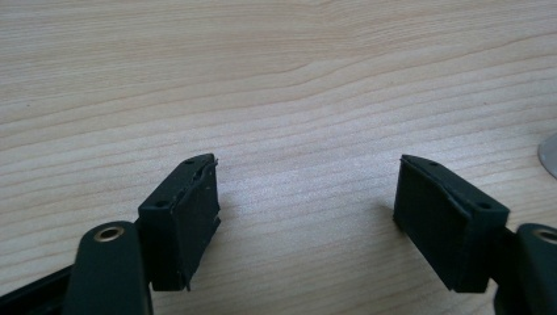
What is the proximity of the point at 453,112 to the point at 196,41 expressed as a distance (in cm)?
13.3

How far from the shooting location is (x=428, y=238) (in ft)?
0.249

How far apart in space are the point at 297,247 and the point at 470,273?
0.051m

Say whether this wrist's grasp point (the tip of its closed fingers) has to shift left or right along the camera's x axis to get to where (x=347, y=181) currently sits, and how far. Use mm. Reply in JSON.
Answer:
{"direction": "right", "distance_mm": 17}

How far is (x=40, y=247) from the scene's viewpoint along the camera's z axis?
100 mm

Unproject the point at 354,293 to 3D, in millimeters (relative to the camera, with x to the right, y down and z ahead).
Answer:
(25, 44, 93)

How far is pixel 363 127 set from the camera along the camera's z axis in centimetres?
12.5

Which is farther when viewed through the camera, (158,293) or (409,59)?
(409,59)

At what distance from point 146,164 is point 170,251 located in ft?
0.202

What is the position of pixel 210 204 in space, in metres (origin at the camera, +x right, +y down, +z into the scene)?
(-0.020, 0.014, 0.084)

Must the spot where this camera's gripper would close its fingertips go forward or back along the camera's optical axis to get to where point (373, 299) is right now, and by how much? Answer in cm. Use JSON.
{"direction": "back", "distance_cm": 2.2}

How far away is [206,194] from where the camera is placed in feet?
0.267

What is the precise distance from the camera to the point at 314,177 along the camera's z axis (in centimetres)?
11.3

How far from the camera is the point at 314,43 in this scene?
15.2 cm

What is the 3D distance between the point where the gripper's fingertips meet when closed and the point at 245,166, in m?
0.024

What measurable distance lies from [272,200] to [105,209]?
0.063 m

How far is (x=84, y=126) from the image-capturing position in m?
0.125

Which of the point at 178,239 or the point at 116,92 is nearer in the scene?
the point at 178,239

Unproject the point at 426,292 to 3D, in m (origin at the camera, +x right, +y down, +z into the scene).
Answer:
(0.048, 0.044, 0.093)

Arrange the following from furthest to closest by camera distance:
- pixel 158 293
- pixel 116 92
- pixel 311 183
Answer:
1. pixel 116 92
2. pixel 311 183
3. pixel 158 293

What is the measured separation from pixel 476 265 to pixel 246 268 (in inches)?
2.59

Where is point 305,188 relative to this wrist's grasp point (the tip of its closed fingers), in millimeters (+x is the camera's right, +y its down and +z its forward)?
(1, 4, -3)

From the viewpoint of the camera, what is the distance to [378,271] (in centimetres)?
9.6

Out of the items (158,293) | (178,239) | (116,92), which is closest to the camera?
(178,239)

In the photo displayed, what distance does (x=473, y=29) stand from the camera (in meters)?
0.158

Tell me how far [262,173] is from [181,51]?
0.084 m

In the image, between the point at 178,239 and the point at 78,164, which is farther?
the point at 78,164
